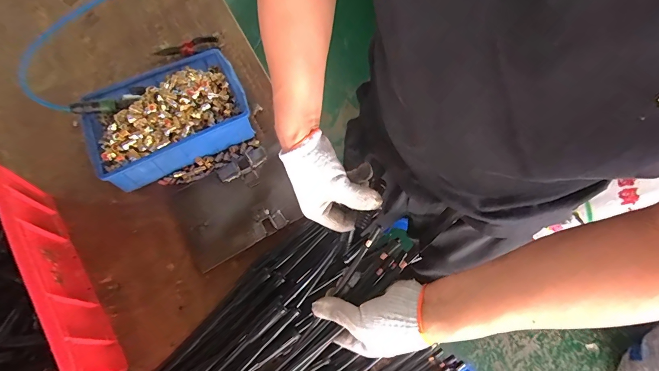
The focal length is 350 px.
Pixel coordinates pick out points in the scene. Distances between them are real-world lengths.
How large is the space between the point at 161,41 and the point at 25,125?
1.156 feet

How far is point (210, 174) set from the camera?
69.5 cm

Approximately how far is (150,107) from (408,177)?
1.568 ft

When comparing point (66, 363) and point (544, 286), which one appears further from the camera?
point (66, 363)

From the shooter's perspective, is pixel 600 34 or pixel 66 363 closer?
pixel 600 34

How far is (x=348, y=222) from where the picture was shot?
449 millimetres

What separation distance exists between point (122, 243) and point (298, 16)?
1.723ft

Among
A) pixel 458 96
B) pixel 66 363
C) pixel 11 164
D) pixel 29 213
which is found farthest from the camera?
pixel 11 164

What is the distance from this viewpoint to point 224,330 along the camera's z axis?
55.1 centimetres

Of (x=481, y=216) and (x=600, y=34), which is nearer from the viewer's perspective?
(x=600, y=34)

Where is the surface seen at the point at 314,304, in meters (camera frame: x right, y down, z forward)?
(-0.018, 0.146, 0.432)

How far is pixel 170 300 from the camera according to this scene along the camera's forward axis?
1.976 ft

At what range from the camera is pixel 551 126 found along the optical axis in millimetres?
259

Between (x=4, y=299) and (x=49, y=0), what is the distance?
808 millimetres

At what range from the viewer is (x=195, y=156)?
27.19 inches

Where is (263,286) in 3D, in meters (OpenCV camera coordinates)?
(-0.108, 0.164, 0.566)

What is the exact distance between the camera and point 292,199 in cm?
66.5

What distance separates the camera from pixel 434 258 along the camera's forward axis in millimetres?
664

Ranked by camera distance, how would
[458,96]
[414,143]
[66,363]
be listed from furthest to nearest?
1. [66,363]
2. [414,143]
3. [458,96]

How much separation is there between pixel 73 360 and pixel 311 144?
1.336 ft

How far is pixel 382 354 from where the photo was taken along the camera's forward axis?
1.322ft

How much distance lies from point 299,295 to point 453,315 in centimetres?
26.1

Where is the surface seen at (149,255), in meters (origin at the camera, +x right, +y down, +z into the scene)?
(-0.329, 0.128, 0.638)
